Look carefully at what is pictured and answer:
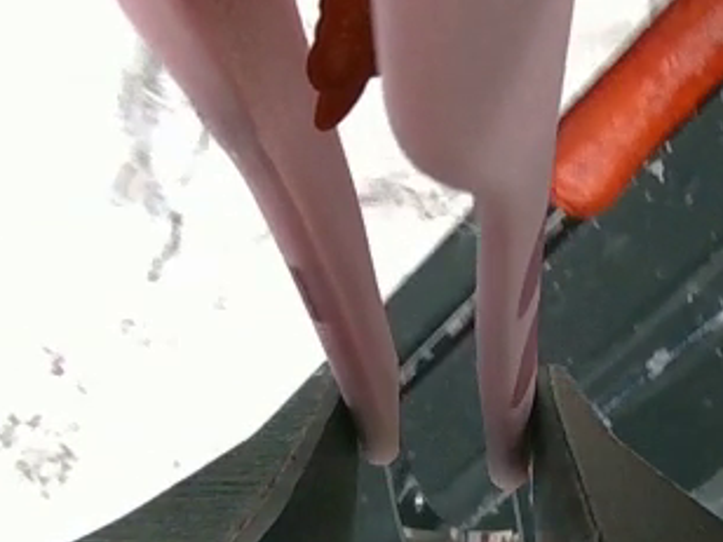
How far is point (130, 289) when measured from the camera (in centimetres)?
31.9

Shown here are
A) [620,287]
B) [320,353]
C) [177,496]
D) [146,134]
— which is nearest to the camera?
[177,496]

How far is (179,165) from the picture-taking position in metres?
0.29

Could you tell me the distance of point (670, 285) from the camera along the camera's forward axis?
30.2 centimetres

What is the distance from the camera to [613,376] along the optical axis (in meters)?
0.33

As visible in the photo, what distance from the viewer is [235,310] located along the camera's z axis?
1.055 ft

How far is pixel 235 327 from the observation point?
0.33 metres

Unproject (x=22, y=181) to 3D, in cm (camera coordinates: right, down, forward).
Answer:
(-10.2, -2.7, 29.5)

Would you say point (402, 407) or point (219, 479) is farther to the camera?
point (402, 407)

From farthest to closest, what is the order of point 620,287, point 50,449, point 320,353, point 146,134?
point 50,449 > point 320,353 > point 620,287 > point 146,134

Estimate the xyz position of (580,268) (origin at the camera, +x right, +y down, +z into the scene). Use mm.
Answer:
(73, -1, 301)

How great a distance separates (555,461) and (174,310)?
0.773 feet

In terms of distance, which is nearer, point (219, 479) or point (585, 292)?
point (219, 479)

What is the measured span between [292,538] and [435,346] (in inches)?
9.78

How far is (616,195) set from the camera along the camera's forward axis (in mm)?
271

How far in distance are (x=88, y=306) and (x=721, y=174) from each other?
21.3 cm

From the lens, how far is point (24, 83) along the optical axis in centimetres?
27.3

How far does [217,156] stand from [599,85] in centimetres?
11.5

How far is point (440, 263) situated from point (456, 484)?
11.2 cm

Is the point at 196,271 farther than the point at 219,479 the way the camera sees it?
Yes

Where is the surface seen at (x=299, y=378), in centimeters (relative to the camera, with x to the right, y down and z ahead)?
(-2.2, 3.9, 34.0)

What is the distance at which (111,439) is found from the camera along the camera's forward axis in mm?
368

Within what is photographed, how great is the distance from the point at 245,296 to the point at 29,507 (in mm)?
153
